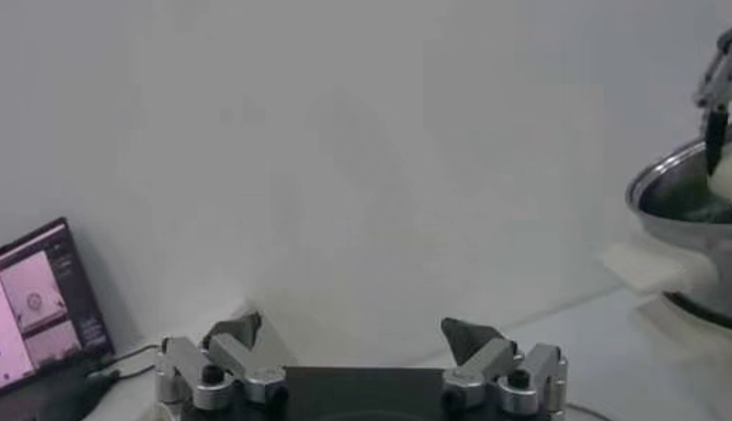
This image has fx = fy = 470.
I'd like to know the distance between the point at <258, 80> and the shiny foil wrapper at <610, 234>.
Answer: There isn't a shiny foil wrapper in this view.
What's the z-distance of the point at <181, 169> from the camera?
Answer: approx. 749 millimetres
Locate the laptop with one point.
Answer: <16, 313>
